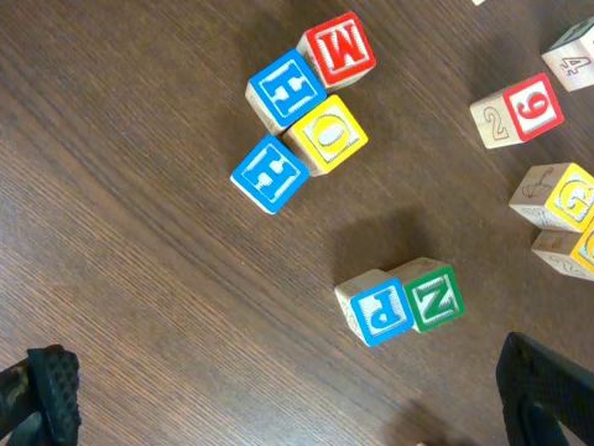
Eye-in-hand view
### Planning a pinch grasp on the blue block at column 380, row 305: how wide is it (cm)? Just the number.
2.8

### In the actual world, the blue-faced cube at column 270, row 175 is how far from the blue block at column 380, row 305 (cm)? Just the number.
9.1

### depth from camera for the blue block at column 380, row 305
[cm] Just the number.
21.6

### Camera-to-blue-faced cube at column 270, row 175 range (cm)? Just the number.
20.5

